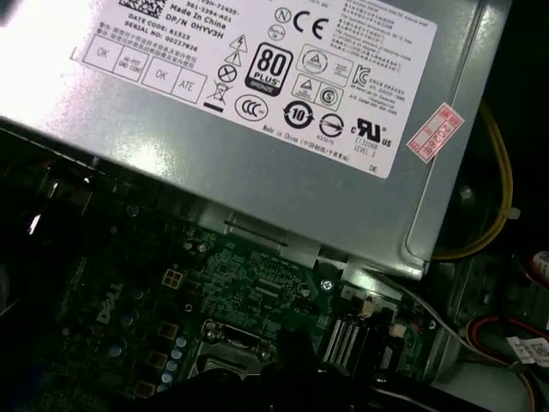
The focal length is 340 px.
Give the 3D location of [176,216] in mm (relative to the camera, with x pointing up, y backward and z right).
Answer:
(-4, -221, -64)

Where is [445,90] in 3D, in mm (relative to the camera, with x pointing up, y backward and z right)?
(30, -83, 42)

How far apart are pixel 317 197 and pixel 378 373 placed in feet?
0.211

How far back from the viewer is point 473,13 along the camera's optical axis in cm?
8.5

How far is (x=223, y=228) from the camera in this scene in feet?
0.732

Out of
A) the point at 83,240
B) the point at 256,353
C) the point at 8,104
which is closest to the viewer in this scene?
the point at 8,104

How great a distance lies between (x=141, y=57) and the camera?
7.9 cm

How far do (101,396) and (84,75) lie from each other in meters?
0.202

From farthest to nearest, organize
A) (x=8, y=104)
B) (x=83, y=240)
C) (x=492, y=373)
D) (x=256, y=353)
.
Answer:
1. (x=492, y=373)
2. (x=256, y=353)
3. (x=83, y=240)
4. (x=8, y=104)

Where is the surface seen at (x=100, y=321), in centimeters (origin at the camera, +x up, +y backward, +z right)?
(-6.9, -20.9, -10.8)

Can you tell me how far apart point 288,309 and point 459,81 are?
168 millimetres

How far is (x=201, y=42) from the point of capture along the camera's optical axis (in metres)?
0.080

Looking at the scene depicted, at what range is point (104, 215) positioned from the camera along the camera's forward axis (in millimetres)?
211

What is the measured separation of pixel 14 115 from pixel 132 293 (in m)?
0.156

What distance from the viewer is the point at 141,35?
0.260 ft

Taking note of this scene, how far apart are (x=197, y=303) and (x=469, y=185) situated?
0.673ft

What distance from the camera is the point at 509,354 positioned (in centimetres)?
19.3

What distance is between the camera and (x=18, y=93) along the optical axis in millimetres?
77

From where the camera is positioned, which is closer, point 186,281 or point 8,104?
point 8,104

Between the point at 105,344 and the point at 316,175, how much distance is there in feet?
0.639

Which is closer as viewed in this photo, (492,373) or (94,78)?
(94,78)

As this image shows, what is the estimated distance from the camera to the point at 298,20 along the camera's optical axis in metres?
0.082
